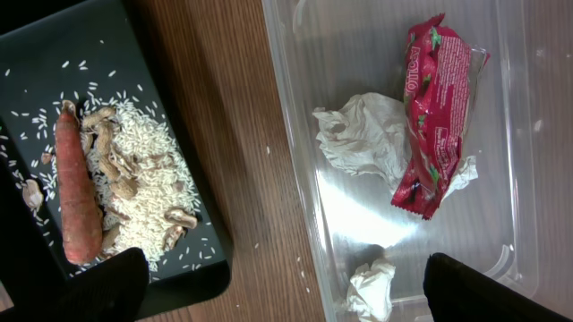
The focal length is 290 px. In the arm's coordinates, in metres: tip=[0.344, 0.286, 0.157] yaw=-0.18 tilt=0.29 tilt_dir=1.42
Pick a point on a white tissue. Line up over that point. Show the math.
White tissue: pixel (369, 302)
Where the gripper would land: (288, 170)
Gap right in the image ≈ 0.070 m
Gap up in the image ≈ -0.104 m
Image right, in the arm's axes = (cos(yaw), sin(yaw)) = (cos(-0.18), sin(-0.18)) = (0.984, -0.179)
Image up, in the arm's axes = (-sin(yaw), cos(yaw)) = (0.179, 0.984)
Move = gap right × image right + gap up × image up = 0.070 × (0.984, -0.179) + (-0.104) × (0.179, 0.984) = (0.050, -0.115) m
Target = tip + move = (0.344, 0.286) + (0.050, -0.115) = (0.394, 0.171) m
Length of the move = √(0.050² + (-0.115)²) = 0.125 m
Lined up already (within 0.02 m)? 0.125 ≥ 0.02, so no
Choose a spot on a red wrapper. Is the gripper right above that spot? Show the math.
Red wrapper: pixel (439, 54)
Where the gripper would land: (288, 170)
Gap right in the image ≈ 0.101 m
Gap up in the image ≈ 0.091 m
Image right, in the arm's axes = (cos(yaw), sin(yaw)) = (cos(-0.18), sin(-0.18)) = (0.984, -0.179)
Image up, in the arm's axes = (-sin(yaw), cos(yaw)) = (0.179, 0.984)
Move = gap right × image right + gap up × image up = 0.101 × (0.984, -0.179) + 0.091 × (0.179, 0.984) = (0.116, 0.071) m
Target = tip + move = (0.344, 0.286) + (0.116, 0.071) = (0.460, 0.357) m
Length of the move = √(0.116² + 0.071²) = 0.136 m
Lined up (within 0.02 m)? 0.136 ≥ 0.02, so no
